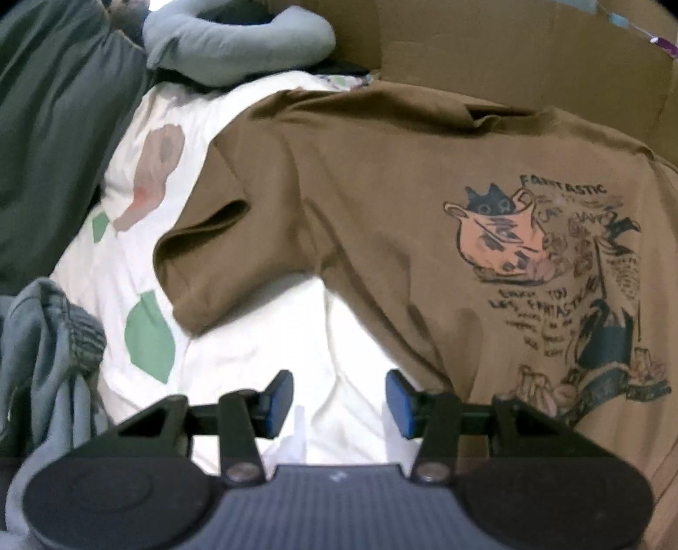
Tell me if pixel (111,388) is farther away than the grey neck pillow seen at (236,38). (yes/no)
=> no
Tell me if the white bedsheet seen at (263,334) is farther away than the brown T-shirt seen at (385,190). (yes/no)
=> no
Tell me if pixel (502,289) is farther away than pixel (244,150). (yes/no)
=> no
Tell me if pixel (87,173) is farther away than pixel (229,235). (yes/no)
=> yes
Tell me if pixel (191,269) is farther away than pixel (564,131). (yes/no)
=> no
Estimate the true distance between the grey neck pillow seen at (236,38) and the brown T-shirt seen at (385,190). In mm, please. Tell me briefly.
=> Roughly 273 mm in a straight line.
